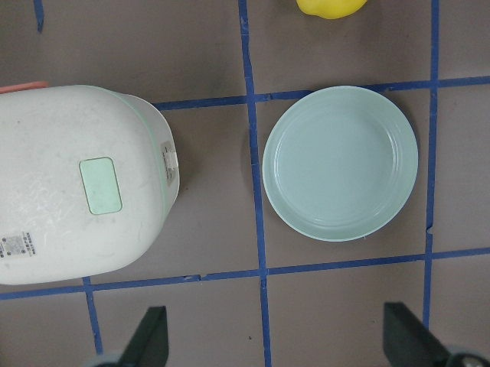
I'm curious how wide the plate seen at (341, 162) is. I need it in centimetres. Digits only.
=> 20.0
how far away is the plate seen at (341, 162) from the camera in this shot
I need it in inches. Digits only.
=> 18.3
